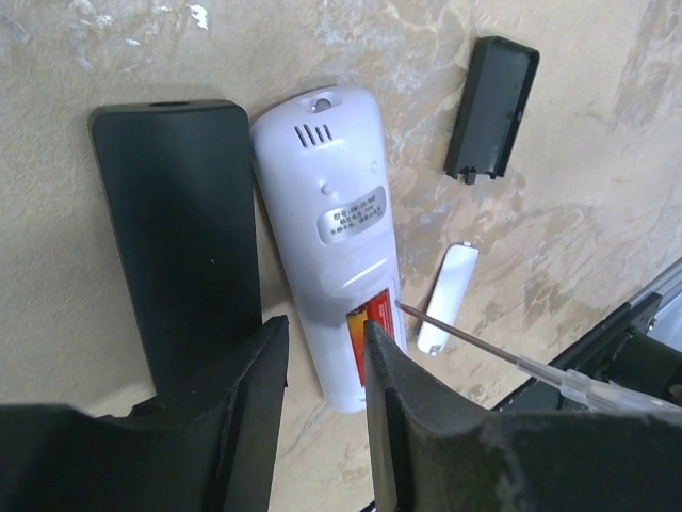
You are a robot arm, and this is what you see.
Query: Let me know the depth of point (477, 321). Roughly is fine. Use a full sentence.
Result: Relative to the camera, point (477, 321) sits at a depth of 27 cm.
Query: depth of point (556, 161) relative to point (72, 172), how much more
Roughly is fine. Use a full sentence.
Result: Subtracting the depth of point (72, 172) from that of point (556, 161) gives 14 cm.
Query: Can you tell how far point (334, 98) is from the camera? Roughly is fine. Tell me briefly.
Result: In camera coordinates, point (334, 98) has a depth of 12 cm.
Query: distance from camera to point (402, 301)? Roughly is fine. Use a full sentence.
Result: The distance between the camera and point (402, 301) comes out to 21 cm.
